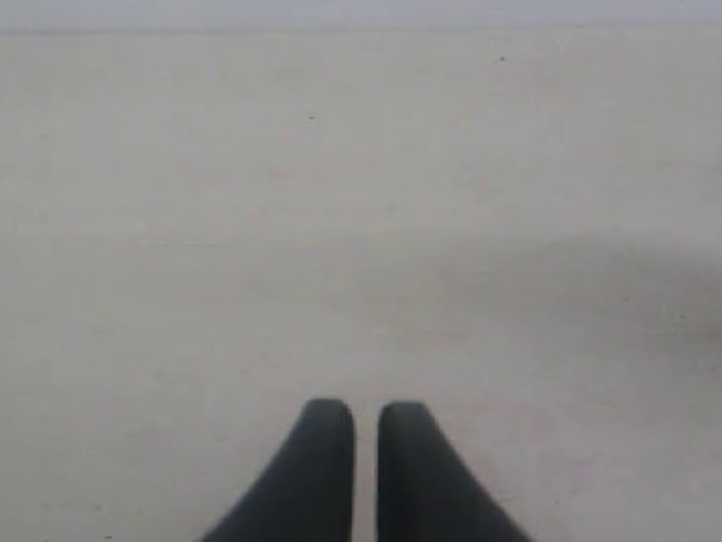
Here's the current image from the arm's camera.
What is the distance between the camera and the surface at (554,276)?
17.1 inches.

Depth check: which is nearer the camera, the surface at (617,89) or the surface at (564,216)?
The surface at (564,216).

From the camera's point of view, how much farther is the surface at (142,297) than the surface at (99,524)?
4.0 inches.

Quick one: depth of the surface at (622,371)?
15.1 inches.

